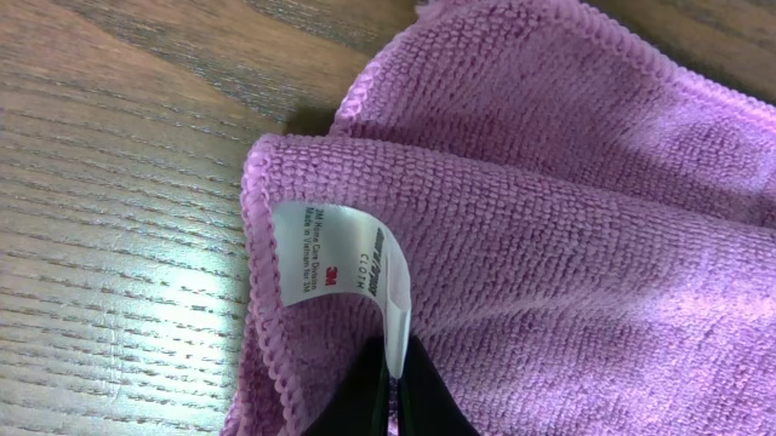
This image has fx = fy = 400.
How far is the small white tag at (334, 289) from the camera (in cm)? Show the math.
Real span ~ 2.5 cm
Edge pixels: (281, 289), (409, 289)
Apparent span = 409 - 281 = 128 px
Distance from the camera = focal length * real span / apparent span = 400 * 2.5 / 128 = 7.8 cm
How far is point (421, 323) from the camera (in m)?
0.089
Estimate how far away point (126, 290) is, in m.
0.086
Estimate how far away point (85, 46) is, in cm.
7.7
